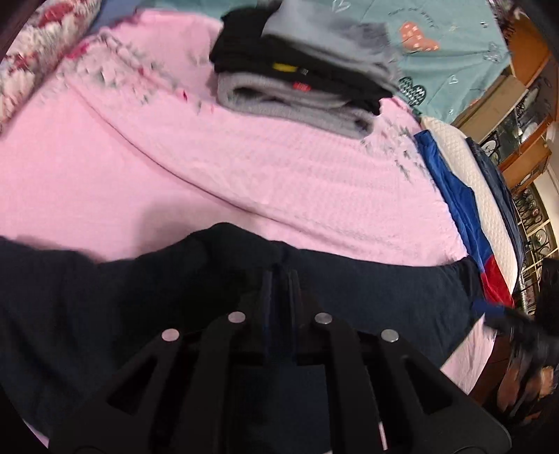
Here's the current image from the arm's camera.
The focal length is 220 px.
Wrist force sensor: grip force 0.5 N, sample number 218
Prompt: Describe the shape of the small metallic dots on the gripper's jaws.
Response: Round

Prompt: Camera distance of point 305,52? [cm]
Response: It's 18.6 centimeters away.

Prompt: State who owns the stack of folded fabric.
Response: Can't tell from the photo

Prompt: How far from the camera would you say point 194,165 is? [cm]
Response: About 18.0 centimeters from the camera.

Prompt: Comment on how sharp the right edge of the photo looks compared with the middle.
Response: The right edge looks blurrier than the middle.

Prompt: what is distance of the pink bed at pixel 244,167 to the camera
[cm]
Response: Close to 20.3 centimeters.

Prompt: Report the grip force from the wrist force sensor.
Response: 0.5 N

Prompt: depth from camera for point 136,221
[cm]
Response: I'd say 13.9 centimeters.

